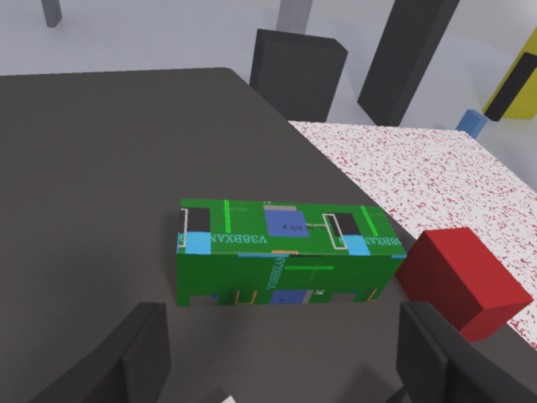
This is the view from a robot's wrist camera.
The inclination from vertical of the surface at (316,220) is 90°.
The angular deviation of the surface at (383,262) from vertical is 0°.
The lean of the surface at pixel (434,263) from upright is 0°.
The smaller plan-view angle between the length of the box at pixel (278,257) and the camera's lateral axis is 8°.
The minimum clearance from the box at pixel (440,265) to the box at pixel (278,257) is 3.0 centimeters.
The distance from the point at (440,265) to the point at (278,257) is 12.8 centimeters.
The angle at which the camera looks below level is 41°.
